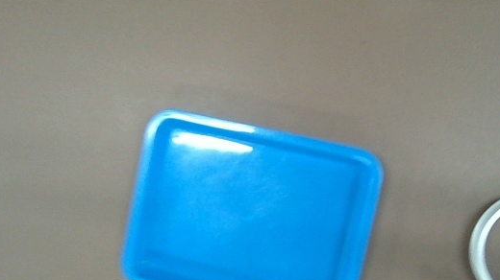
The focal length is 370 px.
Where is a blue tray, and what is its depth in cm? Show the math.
Location: (251, 220)
Opposite edges: (133, 195), (366, 248)
Span in the image = √((366 - 133)² + (248 - 195)²) = 239 px
Real span ≈ 33.5 cm
Depth = focal length × real span / span in the image = 370 × 33.5 / 239 = 51.9 cm
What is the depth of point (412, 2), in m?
0.515
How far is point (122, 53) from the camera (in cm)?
55.9
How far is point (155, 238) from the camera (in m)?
0.562
